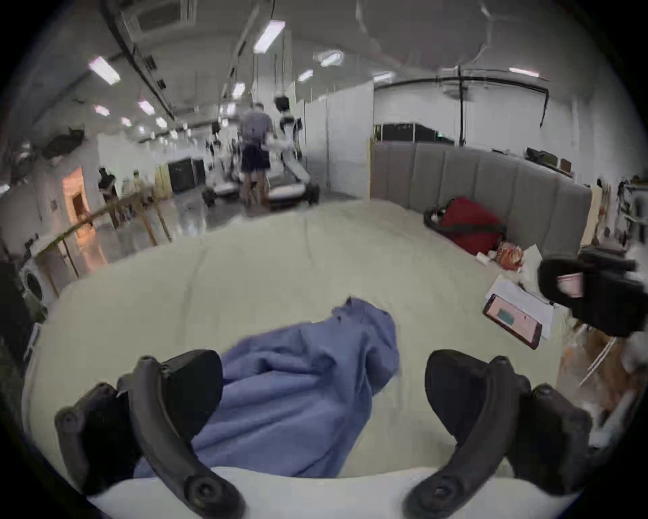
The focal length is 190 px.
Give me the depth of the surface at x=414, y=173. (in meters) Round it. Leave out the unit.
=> 0.8
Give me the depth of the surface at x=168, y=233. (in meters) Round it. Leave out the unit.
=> 1.7
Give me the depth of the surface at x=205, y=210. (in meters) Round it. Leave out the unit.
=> 3.1
